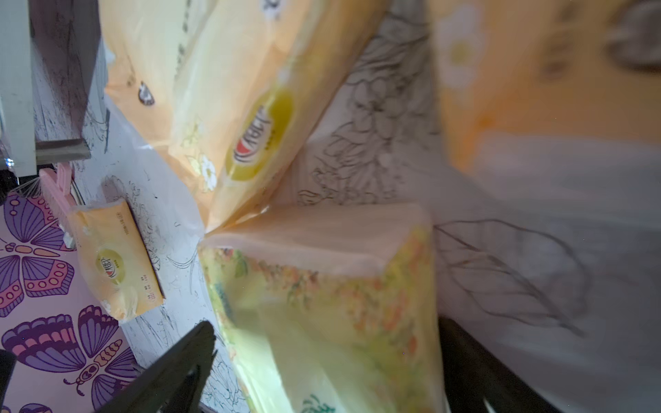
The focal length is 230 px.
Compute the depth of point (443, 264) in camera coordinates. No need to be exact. 0.09 m
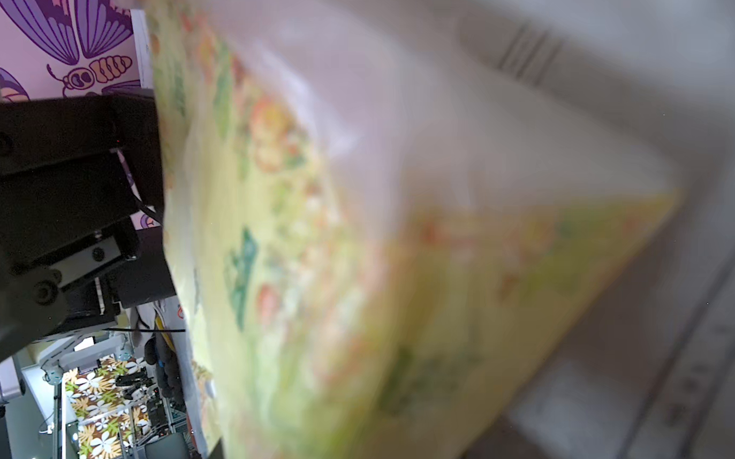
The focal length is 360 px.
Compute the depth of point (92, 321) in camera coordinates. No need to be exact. 0.24 m
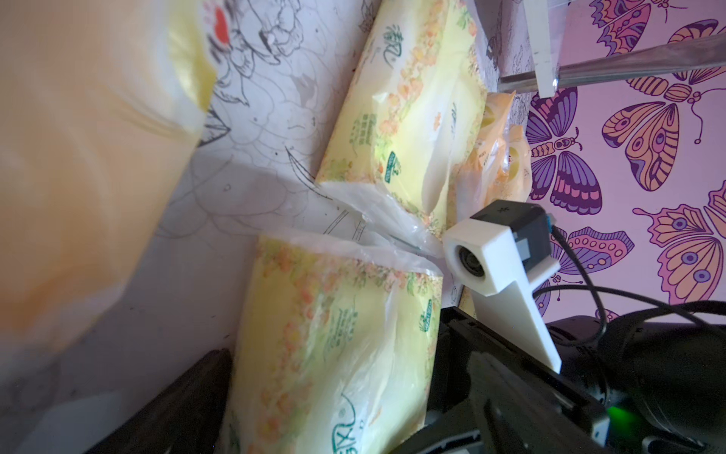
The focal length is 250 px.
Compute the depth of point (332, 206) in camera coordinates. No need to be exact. 0.13 m
